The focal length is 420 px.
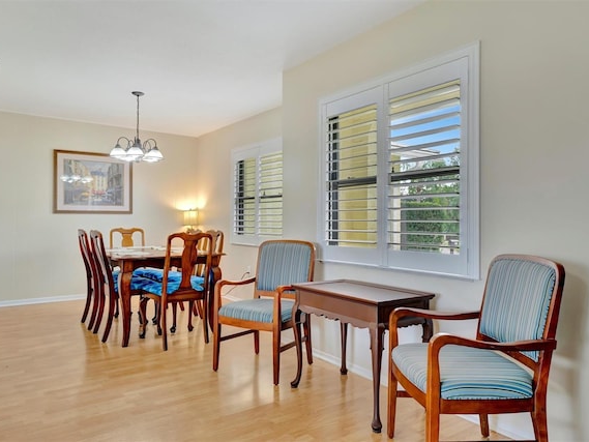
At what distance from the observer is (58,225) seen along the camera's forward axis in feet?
18.2

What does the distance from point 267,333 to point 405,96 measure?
2.55m

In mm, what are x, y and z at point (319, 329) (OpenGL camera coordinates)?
(203, -884, -3386)

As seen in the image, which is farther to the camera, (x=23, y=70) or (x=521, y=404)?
(x=23, y=70)

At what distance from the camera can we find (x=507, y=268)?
6.52 feet

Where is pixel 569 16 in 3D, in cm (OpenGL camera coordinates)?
(128, 95, -191)

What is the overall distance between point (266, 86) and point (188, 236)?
1.77 metres

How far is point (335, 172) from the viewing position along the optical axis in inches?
129

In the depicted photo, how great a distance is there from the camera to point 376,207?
290 cm

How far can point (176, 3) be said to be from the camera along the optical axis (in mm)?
2632

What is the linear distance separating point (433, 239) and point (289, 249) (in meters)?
1.20

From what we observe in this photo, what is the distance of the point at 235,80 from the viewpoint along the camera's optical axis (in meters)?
4.04

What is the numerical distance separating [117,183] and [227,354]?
368cm

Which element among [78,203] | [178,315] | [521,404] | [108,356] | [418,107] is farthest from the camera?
[78,203]

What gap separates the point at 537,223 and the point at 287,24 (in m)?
2.04

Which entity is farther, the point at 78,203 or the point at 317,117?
the point at 78,203

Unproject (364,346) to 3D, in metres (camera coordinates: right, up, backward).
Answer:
(0.50, -0.89, -2.96)

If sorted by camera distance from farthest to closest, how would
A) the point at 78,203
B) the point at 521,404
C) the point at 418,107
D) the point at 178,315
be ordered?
the point at 78,203
the point at 178,315
the point at 418,107
the point at 521,404

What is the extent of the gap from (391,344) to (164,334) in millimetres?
2150

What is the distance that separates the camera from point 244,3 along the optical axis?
2618 millimetres

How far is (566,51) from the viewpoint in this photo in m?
1.92

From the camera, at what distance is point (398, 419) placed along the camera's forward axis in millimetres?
2299

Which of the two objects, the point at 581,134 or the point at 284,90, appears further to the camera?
the point at 284,90
